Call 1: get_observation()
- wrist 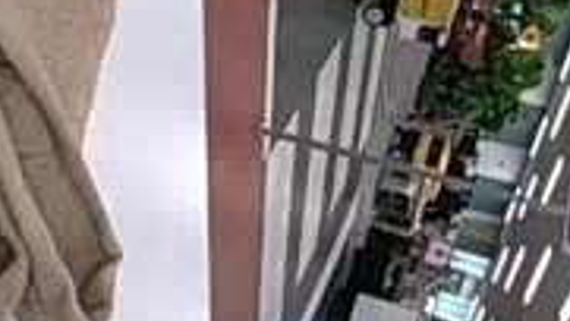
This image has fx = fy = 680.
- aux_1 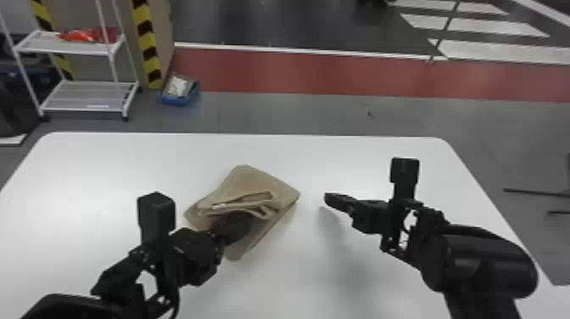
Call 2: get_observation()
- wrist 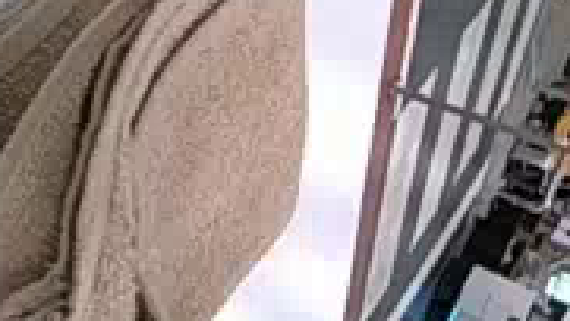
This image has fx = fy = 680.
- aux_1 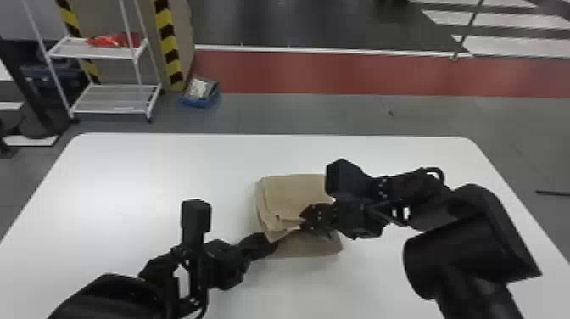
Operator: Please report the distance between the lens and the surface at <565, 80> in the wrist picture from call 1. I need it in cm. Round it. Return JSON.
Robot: {"value_cm": 924}
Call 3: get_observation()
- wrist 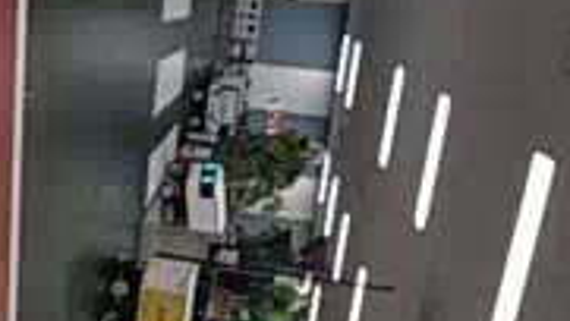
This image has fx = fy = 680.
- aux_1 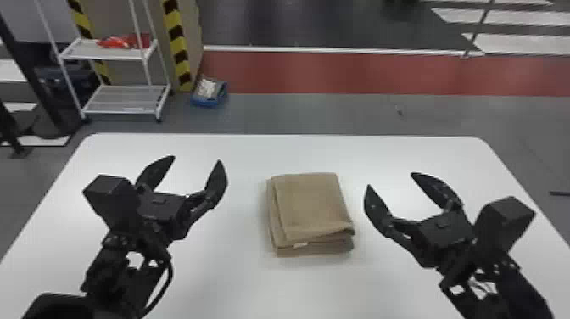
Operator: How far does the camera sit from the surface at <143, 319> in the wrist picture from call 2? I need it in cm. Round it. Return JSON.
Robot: {"value_cm": 22}
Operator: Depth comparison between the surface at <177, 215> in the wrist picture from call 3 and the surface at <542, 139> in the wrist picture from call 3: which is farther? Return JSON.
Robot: {"value": "surface at <177, 215> in the wrist picture from call 3"}
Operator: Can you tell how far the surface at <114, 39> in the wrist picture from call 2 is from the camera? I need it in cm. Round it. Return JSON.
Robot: {"value_cm": 20}
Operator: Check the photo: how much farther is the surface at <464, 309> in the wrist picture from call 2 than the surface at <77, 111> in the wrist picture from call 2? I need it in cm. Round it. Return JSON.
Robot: {"value_cm": 692}
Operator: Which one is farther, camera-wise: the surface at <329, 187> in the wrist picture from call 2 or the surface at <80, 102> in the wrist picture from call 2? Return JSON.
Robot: {"value": "surface at <329, 187> in the wrist picture from call 2"}
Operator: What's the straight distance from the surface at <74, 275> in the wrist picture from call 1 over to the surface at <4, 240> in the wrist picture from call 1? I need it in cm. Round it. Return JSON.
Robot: {"value_cm": 4}
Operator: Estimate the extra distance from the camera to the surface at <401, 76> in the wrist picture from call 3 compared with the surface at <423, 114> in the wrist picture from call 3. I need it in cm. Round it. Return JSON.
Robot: {"value_cm": 139}
